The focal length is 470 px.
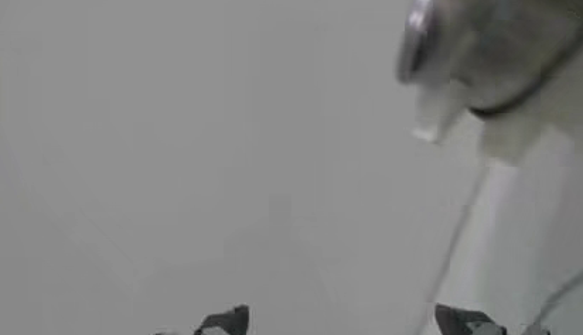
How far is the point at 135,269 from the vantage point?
2.461 ft

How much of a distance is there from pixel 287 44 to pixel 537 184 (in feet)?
1.31

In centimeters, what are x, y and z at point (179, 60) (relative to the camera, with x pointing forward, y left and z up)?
(72.3, 16.8, 15.9)

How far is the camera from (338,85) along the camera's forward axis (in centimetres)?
71.4

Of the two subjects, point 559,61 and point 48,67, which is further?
point 48,67

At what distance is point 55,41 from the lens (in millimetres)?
727

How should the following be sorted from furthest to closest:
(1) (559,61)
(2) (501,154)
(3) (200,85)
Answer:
1. (3) (200,85)
2. (2) (501,154)
3. (1) (559,61)

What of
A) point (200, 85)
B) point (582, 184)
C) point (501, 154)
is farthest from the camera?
point (200, 85)

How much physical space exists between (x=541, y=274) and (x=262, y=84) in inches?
18.23

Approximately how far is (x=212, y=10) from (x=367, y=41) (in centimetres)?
23.3

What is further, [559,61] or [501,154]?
[501,154]

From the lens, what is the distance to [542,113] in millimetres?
318

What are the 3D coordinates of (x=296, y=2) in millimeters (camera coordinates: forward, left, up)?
(708, -9, 243)

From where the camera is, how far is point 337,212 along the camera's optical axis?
727 mm

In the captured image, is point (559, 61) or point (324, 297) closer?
point (559, 61)

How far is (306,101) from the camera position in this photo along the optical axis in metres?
0.72

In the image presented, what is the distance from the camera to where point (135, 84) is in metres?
0.73

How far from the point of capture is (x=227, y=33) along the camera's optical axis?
716 millimetres

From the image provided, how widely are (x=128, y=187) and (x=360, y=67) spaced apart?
0.40 meters

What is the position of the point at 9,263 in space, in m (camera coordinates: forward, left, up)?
(0.758, 0.452, -0.155)

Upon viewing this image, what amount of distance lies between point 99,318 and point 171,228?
19.6 centimetres

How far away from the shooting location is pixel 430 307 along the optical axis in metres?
0.71

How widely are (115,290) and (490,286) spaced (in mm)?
571
